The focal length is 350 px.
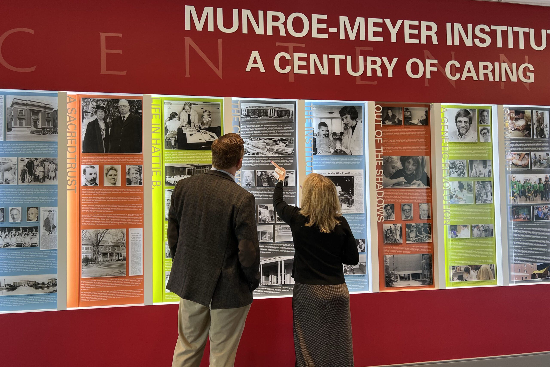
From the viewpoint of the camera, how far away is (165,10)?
293 centimetres

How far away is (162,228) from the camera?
294 cm

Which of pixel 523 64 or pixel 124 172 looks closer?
pixel 124 172

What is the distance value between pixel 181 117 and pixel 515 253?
3.40 m

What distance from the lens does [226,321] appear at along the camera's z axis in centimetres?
213

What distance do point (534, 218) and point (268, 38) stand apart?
3089mm

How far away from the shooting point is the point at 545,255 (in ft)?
11.3

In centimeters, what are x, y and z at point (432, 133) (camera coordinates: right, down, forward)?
(148, -47, 330)

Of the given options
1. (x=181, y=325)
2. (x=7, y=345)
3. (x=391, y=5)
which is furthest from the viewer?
(x=391, y=5)

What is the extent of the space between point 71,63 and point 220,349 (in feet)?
8.04

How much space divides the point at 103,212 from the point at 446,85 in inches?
129

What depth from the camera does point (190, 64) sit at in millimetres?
2934

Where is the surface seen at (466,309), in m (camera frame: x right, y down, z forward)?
(1.78, 1.17, 3.26)

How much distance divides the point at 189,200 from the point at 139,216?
963 mm

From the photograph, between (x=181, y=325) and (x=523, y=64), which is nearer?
(x=181, y=325)

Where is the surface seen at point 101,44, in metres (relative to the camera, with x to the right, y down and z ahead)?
(-1.41, -1.13, 2.84)

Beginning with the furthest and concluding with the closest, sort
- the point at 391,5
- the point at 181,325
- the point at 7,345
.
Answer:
the point at 391,5 → the point at 7,345 → the point at 181,325

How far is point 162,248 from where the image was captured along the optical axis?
9.63ft

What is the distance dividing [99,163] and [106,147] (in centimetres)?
15

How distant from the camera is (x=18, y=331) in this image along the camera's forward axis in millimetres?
2668

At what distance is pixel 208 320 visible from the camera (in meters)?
2.20

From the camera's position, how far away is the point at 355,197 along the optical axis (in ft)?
10.5

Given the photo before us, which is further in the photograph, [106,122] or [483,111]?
[483,111]
